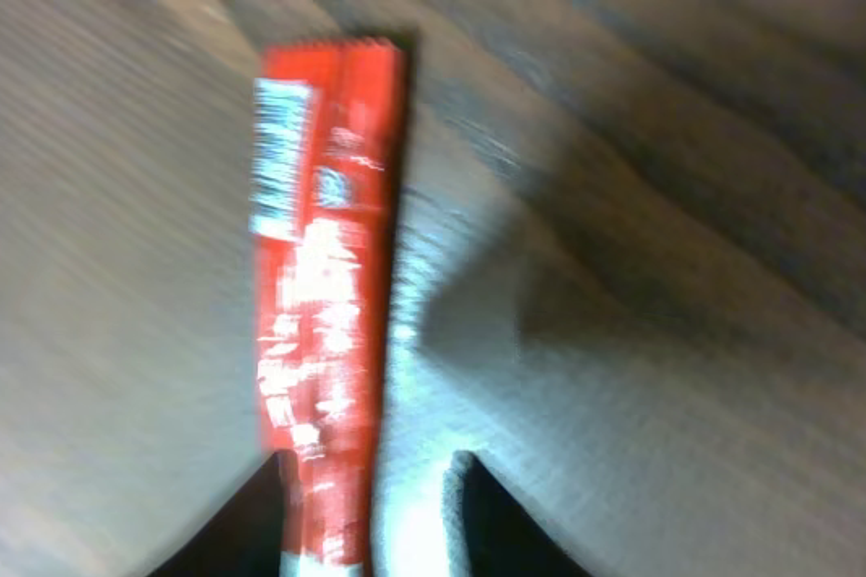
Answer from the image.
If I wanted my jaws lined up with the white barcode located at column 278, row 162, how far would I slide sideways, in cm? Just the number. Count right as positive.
-1.9
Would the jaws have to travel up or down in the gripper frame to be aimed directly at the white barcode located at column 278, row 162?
up
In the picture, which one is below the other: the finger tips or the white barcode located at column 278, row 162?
the finger tips
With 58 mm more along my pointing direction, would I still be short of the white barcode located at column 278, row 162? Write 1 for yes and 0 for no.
0
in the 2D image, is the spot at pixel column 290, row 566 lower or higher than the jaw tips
lower
